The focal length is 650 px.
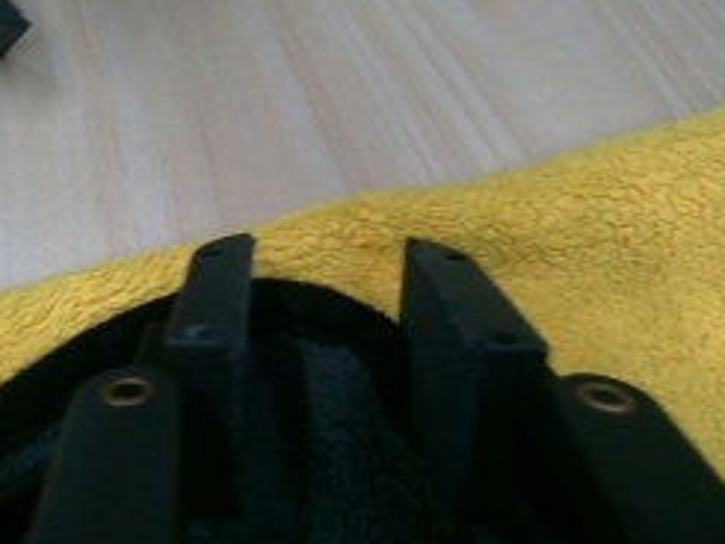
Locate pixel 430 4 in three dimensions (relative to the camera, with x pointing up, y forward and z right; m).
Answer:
(0.066, 0.159, 0.016)

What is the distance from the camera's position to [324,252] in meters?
0.10

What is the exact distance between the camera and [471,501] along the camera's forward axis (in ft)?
0.26

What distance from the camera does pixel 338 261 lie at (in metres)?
0.10

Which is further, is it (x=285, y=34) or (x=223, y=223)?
(x=285, y=34)

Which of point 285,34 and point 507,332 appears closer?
point 507,332

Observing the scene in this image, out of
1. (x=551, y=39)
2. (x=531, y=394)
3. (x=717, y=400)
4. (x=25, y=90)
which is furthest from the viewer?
(x=551, y=39)

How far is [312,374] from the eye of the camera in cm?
8.8

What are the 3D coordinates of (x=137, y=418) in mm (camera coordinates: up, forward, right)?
(-15, 62, -22)

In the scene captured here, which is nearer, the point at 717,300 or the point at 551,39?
the point at 717,300

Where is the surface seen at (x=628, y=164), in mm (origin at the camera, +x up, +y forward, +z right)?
(20, 122, 47)

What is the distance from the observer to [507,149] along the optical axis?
142mm

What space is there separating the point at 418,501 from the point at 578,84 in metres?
0.11

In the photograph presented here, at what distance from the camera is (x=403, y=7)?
15.8 cm

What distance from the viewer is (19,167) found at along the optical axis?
12.8 cm

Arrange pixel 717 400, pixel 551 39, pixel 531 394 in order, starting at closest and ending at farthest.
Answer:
pixel 531 394 → pixel 717 400 → pixel 551 39

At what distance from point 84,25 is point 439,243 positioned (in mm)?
109

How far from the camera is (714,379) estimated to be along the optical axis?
0.12m

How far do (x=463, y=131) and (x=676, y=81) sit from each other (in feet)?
0.17

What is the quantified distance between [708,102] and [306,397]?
0.12 metres

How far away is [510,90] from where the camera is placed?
0.491 ft

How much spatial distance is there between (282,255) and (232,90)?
0.210ft

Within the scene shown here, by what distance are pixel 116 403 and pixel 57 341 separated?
2.5 centimetres
